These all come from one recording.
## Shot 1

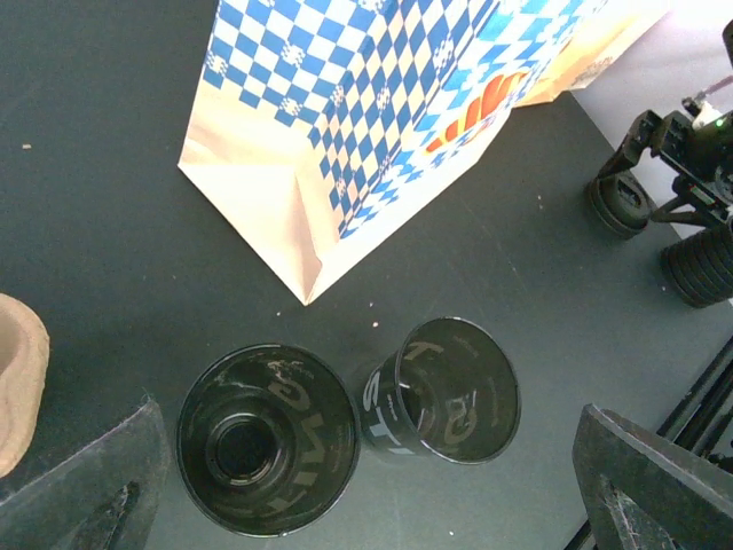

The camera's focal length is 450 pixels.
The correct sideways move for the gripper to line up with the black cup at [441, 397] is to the right.
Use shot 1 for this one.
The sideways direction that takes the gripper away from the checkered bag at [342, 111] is right.
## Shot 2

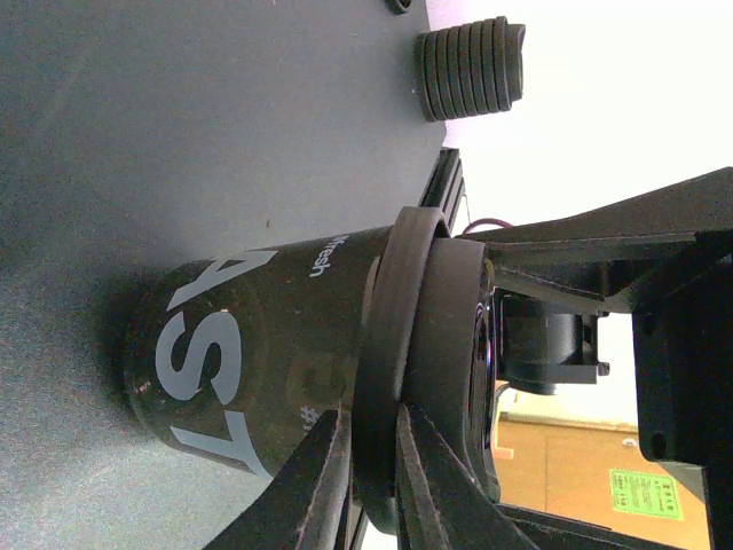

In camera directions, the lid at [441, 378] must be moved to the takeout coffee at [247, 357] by 4.5 centimetres to the left, 0.1 centimetres up and 2.0 centimetres forward.
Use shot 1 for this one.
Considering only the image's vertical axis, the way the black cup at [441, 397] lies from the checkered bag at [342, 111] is down.
